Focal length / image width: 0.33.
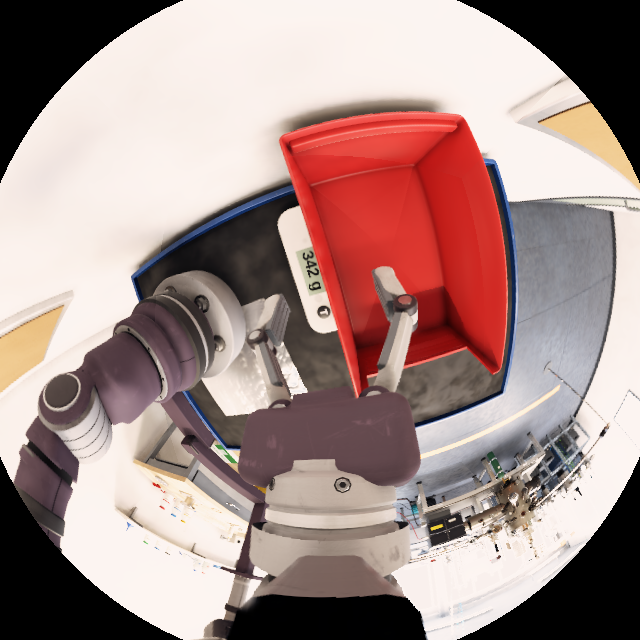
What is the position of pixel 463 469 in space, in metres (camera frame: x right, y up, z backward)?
(2.018, -2.102, -1.920)

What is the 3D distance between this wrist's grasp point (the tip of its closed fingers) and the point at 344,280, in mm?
133

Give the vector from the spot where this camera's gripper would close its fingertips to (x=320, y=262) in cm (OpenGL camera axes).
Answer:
(-0.5, 2.5, -0.3)

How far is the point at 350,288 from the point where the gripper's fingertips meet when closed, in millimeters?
135

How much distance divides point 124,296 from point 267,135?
0.703 meters

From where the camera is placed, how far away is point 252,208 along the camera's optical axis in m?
0.251

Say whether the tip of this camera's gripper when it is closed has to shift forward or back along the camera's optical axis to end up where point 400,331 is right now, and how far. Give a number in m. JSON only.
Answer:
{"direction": "back", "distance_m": 0.047}

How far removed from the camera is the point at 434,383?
1.057 ft

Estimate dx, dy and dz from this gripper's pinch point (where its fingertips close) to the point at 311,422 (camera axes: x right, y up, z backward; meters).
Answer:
(-0.008, -0.041, 0.074)

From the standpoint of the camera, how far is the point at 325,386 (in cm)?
33.7

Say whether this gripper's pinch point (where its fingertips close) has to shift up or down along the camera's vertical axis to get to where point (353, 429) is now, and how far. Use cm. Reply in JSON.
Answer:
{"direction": "down", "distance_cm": 4.1}

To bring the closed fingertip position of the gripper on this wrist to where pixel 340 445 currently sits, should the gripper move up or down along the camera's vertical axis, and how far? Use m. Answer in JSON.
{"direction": "down", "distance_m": 0.045}

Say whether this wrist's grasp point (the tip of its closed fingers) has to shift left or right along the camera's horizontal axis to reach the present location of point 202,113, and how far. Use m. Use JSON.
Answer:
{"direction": "left", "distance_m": 0.074}

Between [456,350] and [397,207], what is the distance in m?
0.184

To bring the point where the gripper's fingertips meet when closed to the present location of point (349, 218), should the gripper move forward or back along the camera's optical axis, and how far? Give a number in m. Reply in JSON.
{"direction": "forward", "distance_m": 0.099}

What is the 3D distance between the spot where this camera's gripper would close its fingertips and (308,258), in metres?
0.140

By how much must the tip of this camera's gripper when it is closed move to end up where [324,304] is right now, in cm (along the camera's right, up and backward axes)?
(0.0, 0.8, -14.2)

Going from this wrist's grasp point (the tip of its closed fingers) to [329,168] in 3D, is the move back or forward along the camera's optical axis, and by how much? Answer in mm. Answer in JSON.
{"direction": "forward", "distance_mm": 51}

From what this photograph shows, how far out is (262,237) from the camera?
0.263 m

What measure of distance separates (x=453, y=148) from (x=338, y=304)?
0.601 ft
